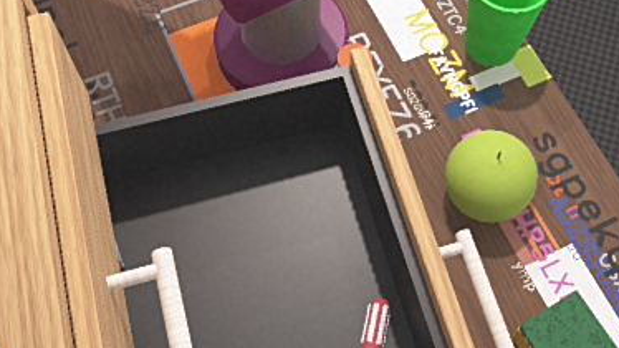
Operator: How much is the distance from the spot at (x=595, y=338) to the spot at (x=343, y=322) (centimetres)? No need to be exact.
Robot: 23 cm
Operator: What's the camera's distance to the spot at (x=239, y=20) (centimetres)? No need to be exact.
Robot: 73 cm
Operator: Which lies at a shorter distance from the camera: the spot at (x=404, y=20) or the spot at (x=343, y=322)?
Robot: The spot at (x=343, y=322)
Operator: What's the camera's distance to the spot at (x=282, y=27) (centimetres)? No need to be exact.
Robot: 78 cm
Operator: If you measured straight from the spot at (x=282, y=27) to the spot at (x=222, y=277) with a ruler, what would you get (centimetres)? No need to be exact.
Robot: 25 cm
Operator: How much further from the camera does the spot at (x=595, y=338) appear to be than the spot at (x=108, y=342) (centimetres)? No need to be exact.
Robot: 28 cm
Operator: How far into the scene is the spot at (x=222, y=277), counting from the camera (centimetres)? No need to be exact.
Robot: 64 cm
